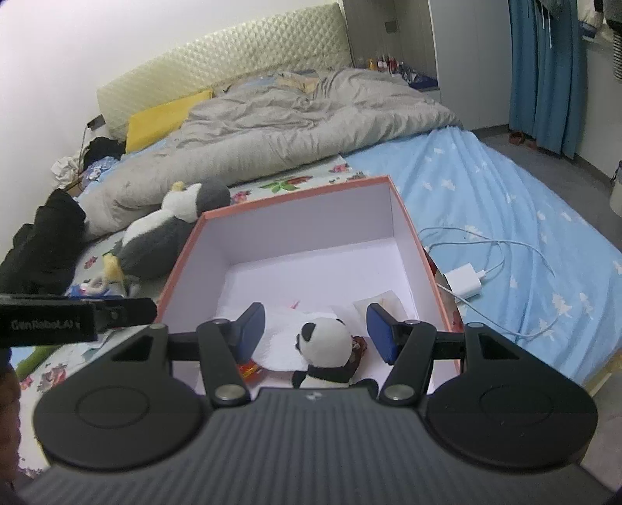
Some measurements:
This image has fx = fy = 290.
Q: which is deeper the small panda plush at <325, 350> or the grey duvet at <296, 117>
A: The grey duvet
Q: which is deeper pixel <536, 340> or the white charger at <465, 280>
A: The white charger at <465, 280>
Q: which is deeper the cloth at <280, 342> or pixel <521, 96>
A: Pixel <521, 96>
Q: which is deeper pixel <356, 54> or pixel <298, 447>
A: Pixel <356, 54>
